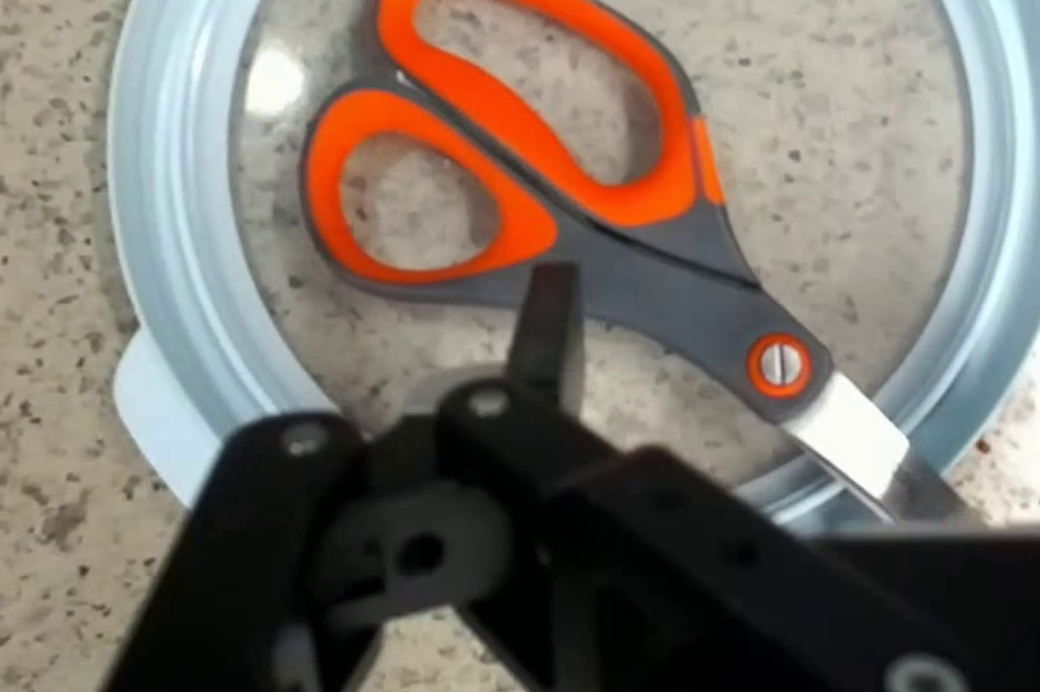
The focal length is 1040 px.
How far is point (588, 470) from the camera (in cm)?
9.7
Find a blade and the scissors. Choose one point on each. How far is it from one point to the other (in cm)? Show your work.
Blade: pixel (843, 430), depth ~ 20.1 cm
Scissors: pixel (642, 231), depth ~ 20.5 cm
Difference in the image plane ~ 5.5 cm
Depth difference = 20.5 - 20.1 = 0.4 cm
Distance = sqrt(difference in the image plane**2 + depth difference**2) = sqrt(5.5**2 + 0.4**2) = 5.5 cm
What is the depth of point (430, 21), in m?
0.219
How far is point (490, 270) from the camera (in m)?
0.209
